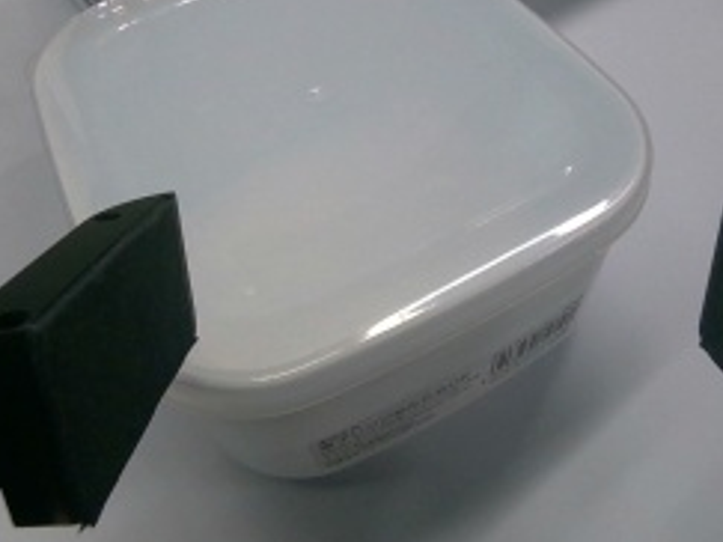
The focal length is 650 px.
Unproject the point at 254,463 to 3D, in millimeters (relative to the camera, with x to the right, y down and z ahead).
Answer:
(-24, 43, 150)

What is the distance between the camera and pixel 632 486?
148mm

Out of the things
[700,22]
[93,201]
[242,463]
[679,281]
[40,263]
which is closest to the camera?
[40,263]

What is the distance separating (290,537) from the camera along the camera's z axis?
149mm

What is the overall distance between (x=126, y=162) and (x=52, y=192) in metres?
0.09

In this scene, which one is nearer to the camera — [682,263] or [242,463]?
[242,463]

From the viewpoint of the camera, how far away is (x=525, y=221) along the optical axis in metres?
0.12

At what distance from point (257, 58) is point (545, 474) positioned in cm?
12.1

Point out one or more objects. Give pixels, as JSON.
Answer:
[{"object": "white container", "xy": [340, 174]}]

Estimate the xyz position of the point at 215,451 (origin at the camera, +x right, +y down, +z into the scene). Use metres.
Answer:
(-0.035, 0.044, 0.163)

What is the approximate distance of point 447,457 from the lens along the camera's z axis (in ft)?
0.51

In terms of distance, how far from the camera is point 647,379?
16.3cm

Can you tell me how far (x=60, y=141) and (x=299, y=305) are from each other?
0.230 feet

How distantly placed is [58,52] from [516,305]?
0.12 m

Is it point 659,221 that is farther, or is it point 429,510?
point 659,221

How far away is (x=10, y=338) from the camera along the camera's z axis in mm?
66

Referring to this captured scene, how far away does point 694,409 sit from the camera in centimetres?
15.7

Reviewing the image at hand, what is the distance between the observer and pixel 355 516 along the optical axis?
151 millimetres
